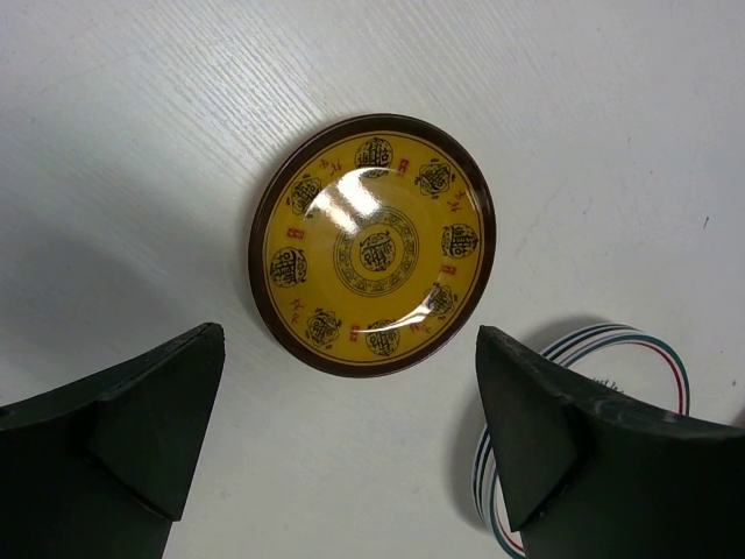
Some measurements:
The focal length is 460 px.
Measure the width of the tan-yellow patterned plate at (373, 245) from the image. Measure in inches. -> I'd put it at 6 in.
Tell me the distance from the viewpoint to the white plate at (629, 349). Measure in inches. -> Maybe 13 in.
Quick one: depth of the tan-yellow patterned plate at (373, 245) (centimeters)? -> The camera is 27 cm from the tan-yellow patterned plate at (373, 245).
